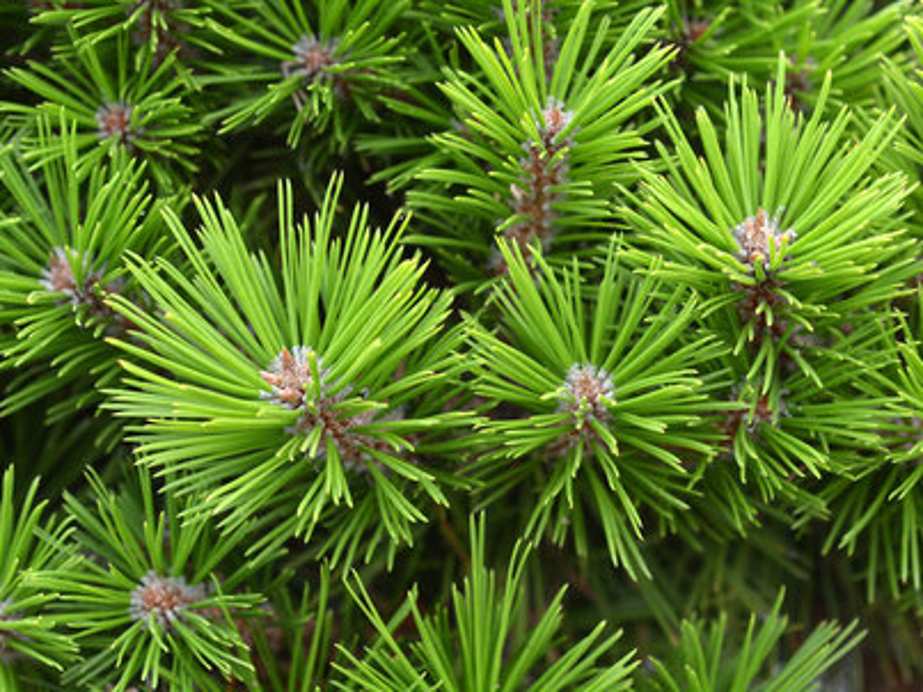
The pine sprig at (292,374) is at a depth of 17.2 inches.
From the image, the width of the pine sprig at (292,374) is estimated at 3.9 inches.
